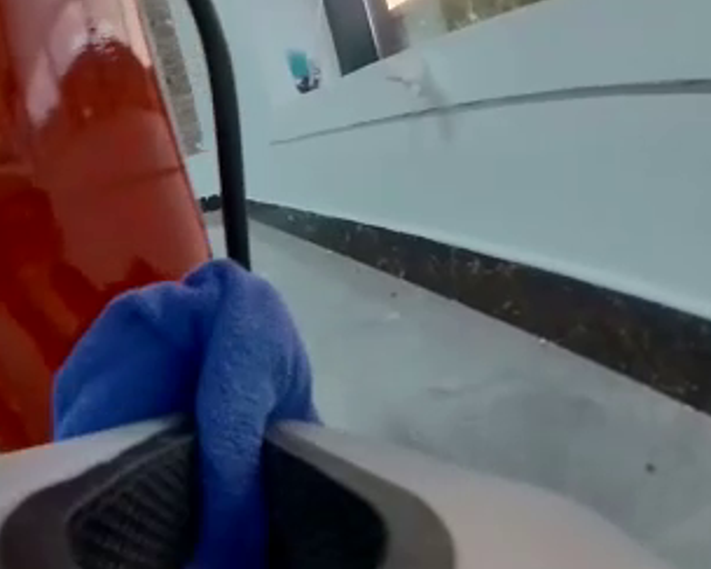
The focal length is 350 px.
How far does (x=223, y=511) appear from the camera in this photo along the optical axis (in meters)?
0.09

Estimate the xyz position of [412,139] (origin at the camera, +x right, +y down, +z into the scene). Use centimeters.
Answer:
(9.6, -21.9, 53.5)

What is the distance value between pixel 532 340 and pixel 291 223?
770 mm

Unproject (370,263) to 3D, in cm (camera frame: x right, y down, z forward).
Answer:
(3.3, -4.4, 76.4)

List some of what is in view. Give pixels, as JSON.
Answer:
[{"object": "red cylinder", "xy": [10, 162]}, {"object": "blue cloth", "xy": [197, 392]}]

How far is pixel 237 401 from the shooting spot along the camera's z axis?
3.78 inches

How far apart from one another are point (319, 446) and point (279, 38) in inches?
42.31

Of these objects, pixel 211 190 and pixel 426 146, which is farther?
pixel 211 190

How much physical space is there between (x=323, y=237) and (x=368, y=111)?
1.252ft

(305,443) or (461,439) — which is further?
(461,439)

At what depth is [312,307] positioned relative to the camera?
0.64 meters

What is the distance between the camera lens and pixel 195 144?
174.8cm

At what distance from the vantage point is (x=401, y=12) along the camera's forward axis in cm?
90.4

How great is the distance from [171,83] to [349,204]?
5.200ft

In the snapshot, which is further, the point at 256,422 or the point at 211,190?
the point at 211,190

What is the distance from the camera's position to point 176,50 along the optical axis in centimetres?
152.1

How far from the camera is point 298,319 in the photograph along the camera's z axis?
23.71 inches

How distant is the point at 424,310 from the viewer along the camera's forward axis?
583mm
